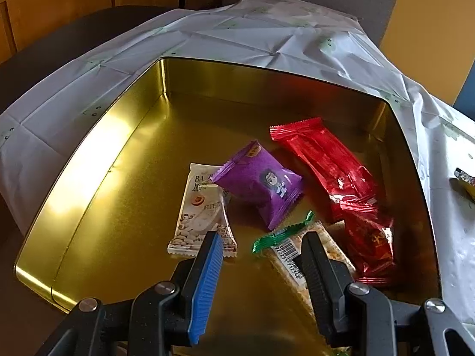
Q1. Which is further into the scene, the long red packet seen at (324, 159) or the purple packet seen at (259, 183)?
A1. long red packet

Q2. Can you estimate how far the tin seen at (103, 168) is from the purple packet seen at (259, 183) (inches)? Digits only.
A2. 5.7

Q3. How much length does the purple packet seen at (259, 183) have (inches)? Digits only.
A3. 2.5

